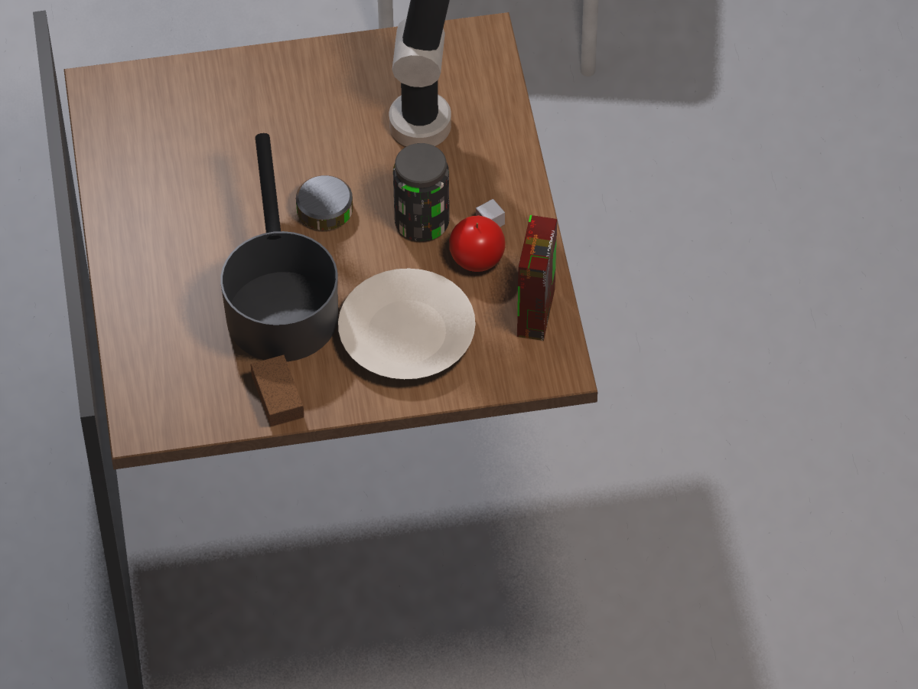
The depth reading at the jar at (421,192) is 4.69 m.
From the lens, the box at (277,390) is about 4.60 m away.
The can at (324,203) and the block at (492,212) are 0.25 m apart.
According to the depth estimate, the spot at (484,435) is 5.55 m from the camera.
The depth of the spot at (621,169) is 5.90 m.
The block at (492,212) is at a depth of 4.79 m.
